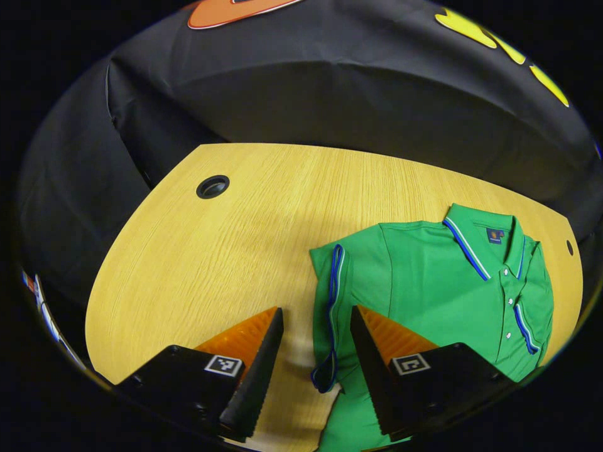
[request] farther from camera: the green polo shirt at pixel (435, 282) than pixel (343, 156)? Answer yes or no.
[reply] no
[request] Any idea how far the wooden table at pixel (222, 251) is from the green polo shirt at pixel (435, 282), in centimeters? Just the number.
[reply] 22.5
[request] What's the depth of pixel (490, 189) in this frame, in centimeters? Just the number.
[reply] 24.4
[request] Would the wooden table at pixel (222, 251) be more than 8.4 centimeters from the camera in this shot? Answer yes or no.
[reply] yes
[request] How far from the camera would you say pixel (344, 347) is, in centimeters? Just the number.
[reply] 13.3
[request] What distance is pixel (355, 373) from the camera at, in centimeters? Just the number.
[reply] 11.5
